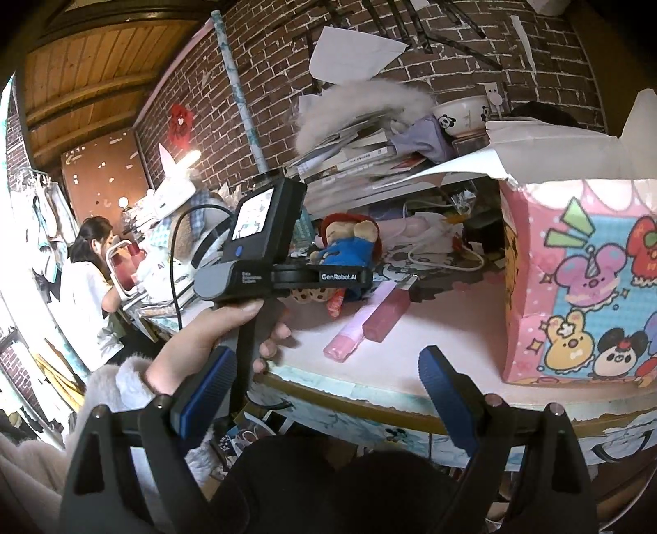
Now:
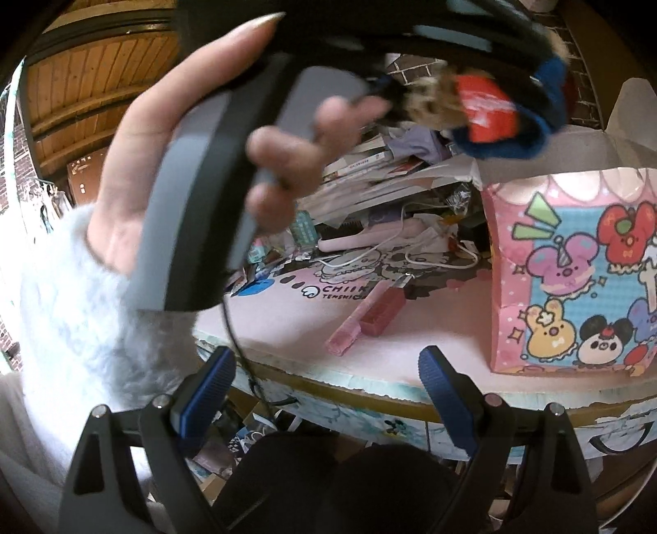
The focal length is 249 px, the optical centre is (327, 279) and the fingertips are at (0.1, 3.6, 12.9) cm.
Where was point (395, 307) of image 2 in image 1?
[399, 310]
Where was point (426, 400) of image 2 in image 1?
[433, 412]
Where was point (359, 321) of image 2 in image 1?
[361, 325]
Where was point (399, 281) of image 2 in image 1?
[403, 283]
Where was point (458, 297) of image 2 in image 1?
[466, 301]
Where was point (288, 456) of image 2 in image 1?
[282, 461]
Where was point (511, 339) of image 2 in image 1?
[529, 350]
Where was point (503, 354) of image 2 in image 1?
[519, 365]
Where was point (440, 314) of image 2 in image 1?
[447, 319]
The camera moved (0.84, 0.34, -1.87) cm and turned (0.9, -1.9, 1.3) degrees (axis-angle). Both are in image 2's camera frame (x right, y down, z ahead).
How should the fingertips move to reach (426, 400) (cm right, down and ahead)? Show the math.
Match in image 1: (433, 412)
Lens distortion: too large to triangulate
Depth by eye ≈ 15.1 cm
Right of the camera ≈ 7.0 cm
Down from the camera ≈ 8.6 cm
Offset = (right, down, depth) - fingertips = (7.0, 8.6, 15.1) - (0.1, 3.6, 12.9) = (6.9, 5.0, 2.2) cm
If I closed now, would that point be between the fingertips? no
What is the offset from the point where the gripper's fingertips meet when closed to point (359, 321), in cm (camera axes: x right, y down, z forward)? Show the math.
Match in image 1: (361, 325)
Lens distortion: small
With the camera's turn undone = (361, 325) rotated by (-0.9, 1.9, -1.3) degrees = (371, 328)
Parallax in x = 371 - 359 = 12 px
Pixels from centre = 371 - 327 = 44 px
Depth = (focal length · move right - pixels from centre · move ahead) / parallax = (249 · 0.84 - 44 · (-1.87)) / 12 = (209.16 - (-82.28)) / 12 = 291.44 / 12 = 24.3 cm
Right of the camera = (x - centre x) · depth / focal length = (359 - 327) · 24.3 / 249 = 3.1 cm
Down from the camera = (y - centre y) · depth / focal length = (321 - 279) · 24.3 / 249 = 4.1 cm
Offset = (right, down, depth) - fingertips = (3.1, 4.1, 24.3) - (0.1, 3.6, 12.9) = (3.0, 0.5, 11.4) cm
If I closed now, would that point be between the fingertips? no
